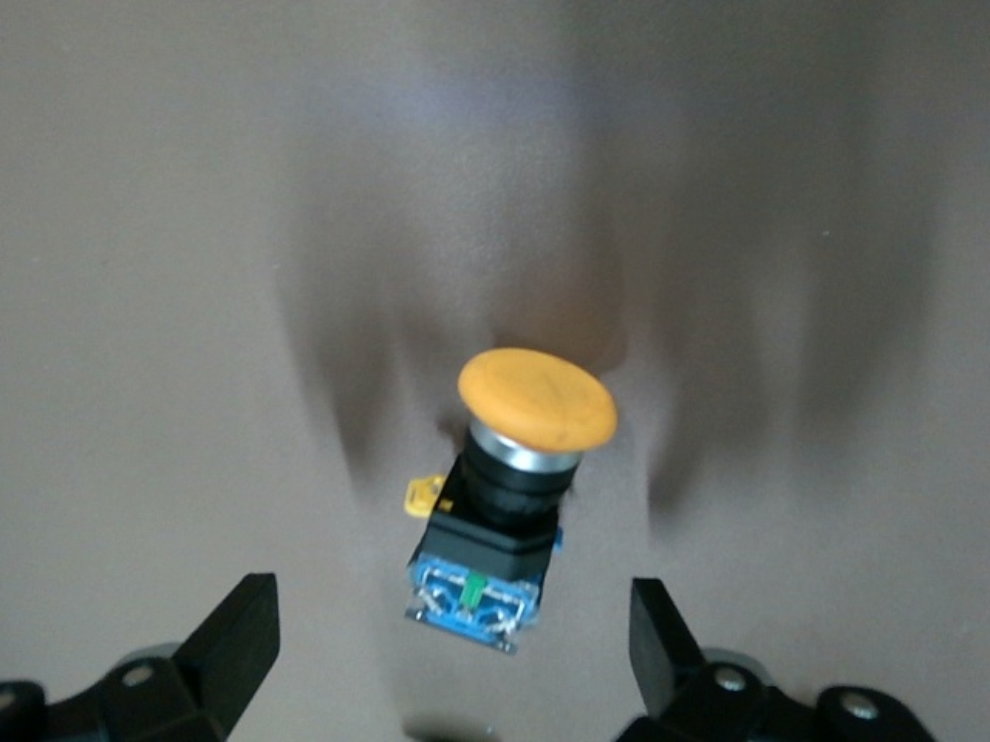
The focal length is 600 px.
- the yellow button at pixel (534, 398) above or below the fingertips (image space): above
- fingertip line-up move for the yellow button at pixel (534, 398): right: 0.019 meters, up: 0.057 meters
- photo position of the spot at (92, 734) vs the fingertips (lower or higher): lower
